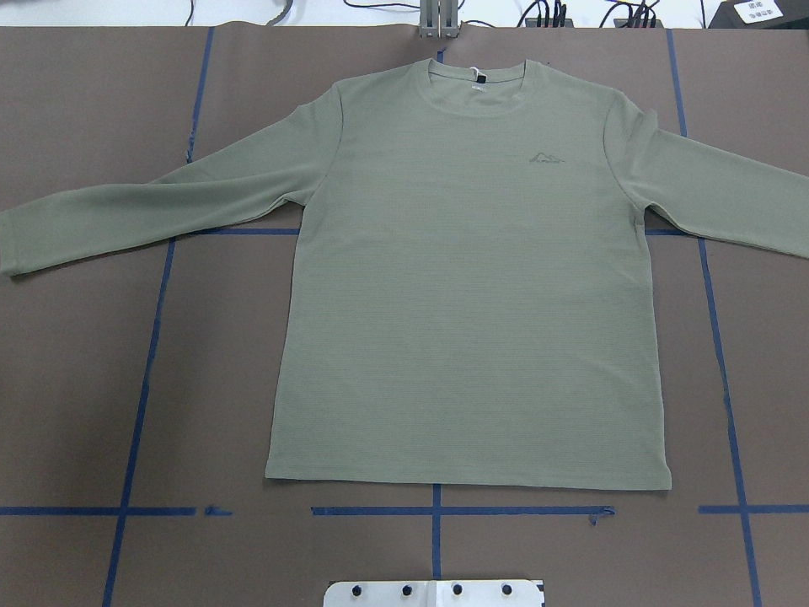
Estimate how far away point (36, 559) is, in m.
0.732
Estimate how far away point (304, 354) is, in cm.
82.5
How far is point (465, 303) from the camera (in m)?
0.857
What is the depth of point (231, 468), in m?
0.771
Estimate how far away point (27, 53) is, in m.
1.021
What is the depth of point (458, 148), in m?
0.948
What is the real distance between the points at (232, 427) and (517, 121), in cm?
64.2
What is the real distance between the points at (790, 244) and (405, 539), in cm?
70.3
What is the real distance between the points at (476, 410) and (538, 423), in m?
0.085
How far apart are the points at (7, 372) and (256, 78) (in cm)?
58.1
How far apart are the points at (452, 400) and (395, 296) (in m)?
0.174
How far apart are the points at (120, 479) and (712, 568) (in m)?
0.763
